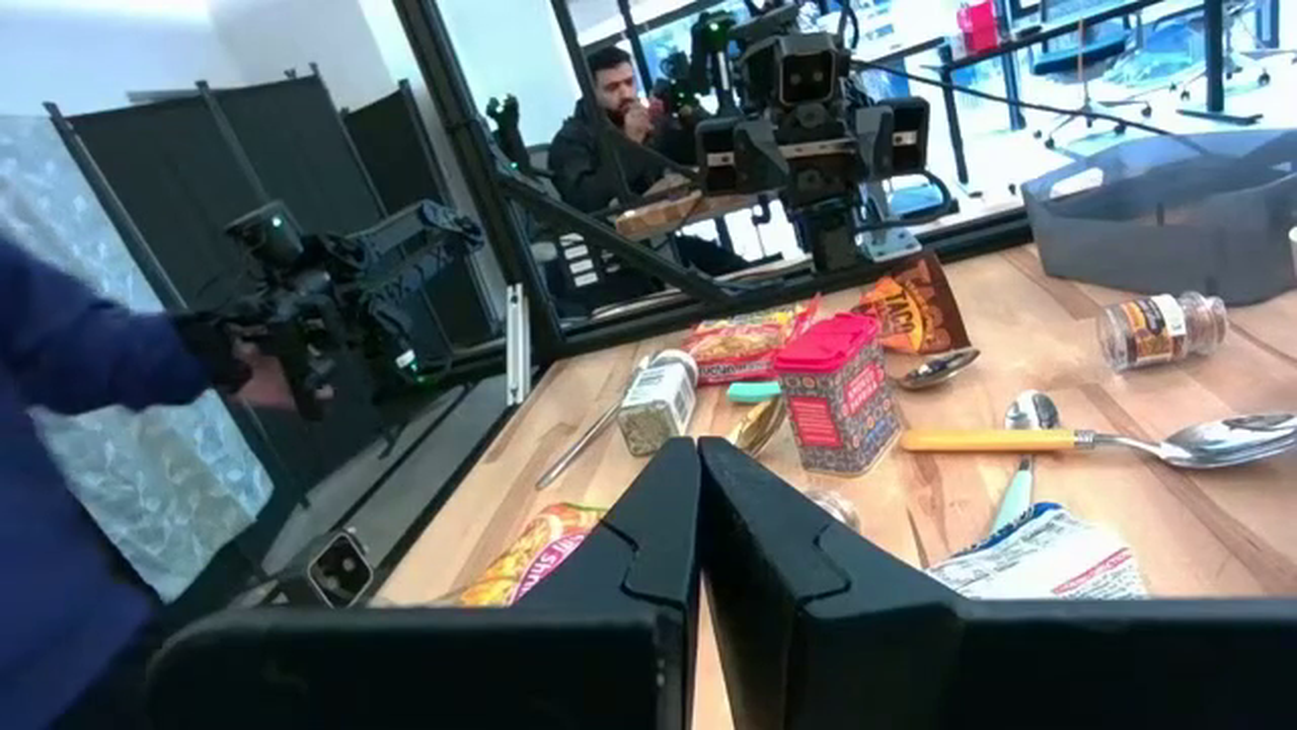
To guide a person at the camera from the red-lidded shaker seen at (831, 361) to the small jar seen at (1160, 327), do I say go right or left?
1. right
2. left
1
With left and right reversed by mistake, which of the red-lidded shaker seen at (831, 361) or the small jar seen at (1160, 327) would be picked as 'the one on the left'?
1. the red-lidded shaker
2. the small jar
2
